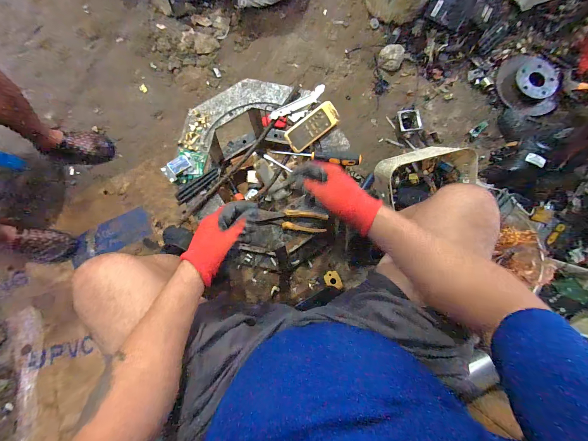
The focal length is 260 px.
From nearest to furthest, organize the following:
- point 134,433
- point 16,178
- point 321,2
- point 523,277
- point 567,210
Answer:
1. point 134,433
2. point 523,277
3. point 16,178
4. point 567,210
5. point 321,2

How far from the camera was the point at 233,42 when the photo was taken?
108.4 cm

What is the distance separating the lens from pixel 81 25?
3.480ft

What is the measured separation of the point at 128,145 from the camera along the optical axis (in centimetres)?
98.1

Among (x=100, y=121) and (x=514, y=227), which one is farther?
(x=100, y=121)

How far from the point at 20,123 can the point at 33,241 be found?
36.3 centimetres

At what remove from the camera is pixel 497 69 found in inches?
38.32

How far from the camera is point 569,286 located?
813 millimetres

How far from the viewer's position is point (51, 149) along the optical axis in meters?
0.89

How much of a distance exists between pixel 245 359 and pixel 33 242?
0.88 metres

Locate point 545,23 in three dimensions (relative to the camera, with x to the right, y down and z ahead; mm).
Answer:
(977, -765, 1002)

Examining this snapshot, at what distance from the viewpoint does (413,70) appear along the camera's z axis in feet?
3.29

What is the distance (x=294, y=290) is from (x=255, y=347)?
1.526 feet

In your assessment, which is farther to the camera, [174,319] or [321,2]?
[321,2]

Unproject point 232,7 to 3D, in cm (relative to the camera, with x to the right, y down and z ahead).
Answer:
(-26.3, -90.9, 110.5)

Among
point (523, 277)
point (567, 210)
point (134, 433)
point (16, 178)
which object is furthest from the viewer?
point (567, 210)

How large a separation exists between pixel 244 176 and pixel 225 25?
0.70 metres

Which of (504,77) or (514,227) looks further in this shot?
(504,77)

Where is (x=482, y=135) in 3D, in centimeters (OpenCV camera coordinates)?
(72.4, -32.5, 99.2)

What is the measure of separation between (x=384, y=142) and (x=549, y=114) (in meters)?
0.61

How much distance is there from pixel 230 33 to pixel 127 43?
437mm

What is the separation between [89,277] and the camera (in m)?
0.39

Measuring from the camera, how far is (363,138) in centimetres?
98.4
